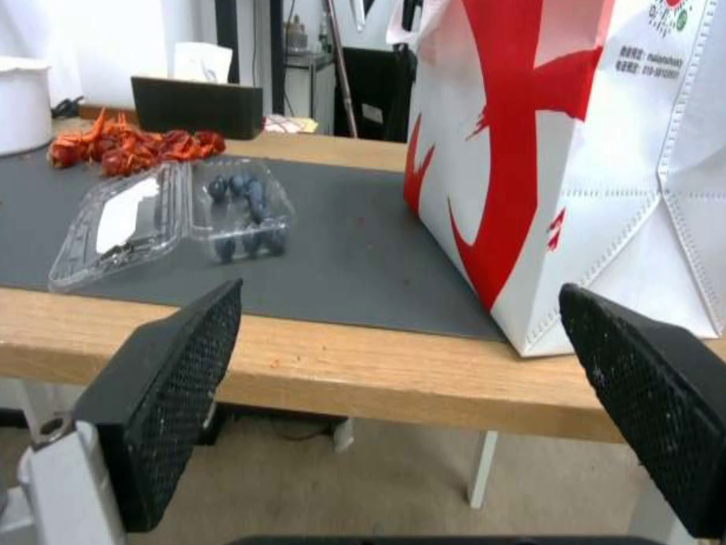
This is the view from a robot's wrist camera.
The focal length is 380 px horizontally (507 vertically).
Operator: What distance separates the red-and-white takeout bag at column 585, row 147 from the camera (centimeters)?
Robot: The red-and-white takeout bag at column 585, row 147 sits about 23 centimeters away.
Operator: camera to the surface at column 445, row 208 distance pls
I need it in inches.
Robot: The depth is 15 inches.
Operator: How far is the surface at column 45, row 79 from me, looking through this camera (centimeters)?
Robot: The surface at column 45, row 79 sits about 60 centimeters away.
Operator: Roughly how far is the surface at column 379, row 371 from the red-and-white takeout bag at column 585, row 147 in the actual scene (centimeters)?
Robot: approx 17 centimeters
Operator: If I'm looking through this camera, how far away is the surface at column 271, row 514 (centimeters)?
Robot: It's about 104 centimeters away.
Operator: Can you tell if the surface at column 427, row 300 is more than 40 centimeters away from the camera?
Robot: nope
